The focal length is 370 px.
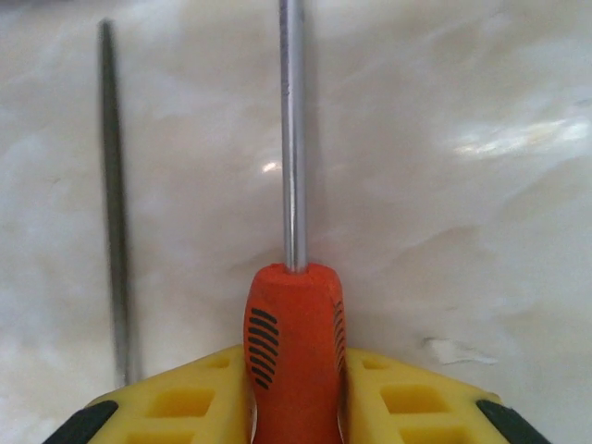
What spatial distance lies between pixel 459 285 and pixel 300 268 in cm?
3.6

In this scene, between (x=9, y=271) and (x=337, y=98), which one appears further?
(x=9, y=271)

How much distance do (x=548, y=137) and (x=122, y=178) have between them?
9.6cm

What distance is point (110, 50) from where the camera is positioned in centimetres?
8.4

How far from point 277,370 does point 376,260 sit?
32mm

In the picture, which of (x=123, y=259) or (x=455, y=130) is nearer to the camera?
(x=455, y=130)

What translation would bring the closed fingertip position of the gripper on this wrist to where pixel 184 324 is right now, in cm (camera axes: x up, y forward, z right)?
(0.9, 0.5, -3.1)

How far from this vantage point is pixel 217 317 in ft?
0.314

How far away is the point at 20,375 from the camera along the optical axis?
4.54 inches

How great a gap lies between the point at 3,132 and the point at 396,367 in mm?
115

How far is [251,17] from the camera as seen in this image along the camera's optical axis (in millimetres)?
77

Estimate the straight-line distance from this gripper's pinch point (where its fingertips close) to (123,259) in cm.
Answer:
5.3

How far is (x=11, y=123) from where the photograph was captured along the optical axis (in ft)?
0.310

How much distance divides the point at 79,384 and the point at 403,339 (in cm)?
9.8

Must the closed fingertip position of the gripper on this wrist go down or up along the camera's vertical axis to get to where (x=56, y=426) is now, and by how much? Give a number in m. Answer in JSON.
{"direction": "down", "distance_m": 0.030}

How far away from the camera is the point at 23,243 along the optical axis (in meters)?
0.103

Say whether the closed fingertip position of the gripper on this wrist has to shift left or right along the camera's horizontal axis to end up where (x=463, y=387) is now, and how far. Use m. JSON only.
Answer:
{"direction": "right", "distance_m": 0.031}

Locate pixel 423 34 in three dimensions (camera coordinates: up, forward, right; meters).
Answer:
(0.038, 0.071, 0.025)

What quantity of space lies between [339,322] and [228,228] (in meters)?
0.035

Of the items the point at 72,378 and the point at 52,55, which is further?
the point at 72,378

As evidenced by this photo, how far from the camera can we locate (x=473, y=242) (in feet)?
0.257

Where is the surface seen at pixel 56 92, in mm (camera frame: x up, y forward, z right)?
(33, 90, -60)

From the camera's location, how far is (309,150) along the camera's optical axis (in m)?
0.081

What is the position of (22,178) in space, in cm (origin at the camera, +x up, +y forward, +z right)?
(1.3, 9.8, -7.4)

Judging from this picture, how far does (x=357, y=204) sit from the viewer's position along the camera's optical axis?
8.2 centimetres
